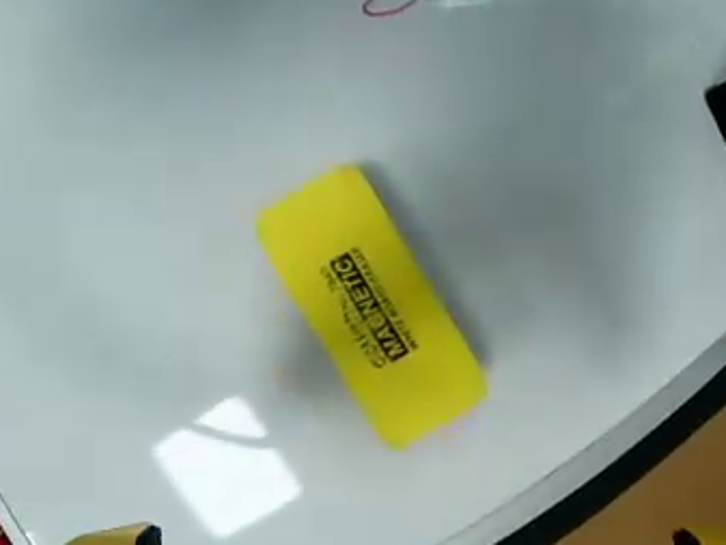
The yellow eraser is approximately 46 mm in width.
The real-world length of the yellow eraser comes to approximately 108 mm.
